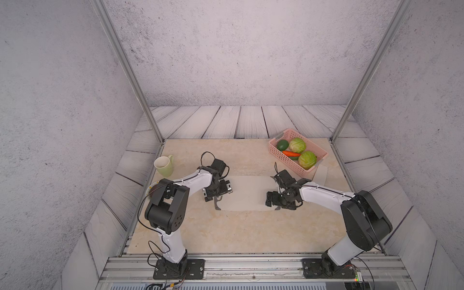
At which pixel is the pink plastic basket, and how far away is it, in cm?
(289, 134), 120.1 cm
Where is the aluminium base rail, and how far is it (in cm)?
(375, 269), 75.5 cm
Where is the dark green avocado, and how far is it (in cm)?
(282, 145), 115.0 cm
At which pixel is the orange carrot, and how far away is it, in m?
(289, 154), 1.122 m
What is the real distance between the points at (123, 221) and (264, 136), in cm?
94.0
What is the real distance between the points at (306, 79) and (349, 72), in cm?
20.9
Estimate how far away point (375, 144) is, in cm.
90.5
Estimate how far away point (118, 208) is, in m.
0.832
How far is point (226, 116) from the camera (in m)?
1.132
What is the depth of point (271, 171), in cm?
107.2
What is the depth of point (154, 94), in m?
1.020
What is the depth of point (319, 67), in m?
0.913
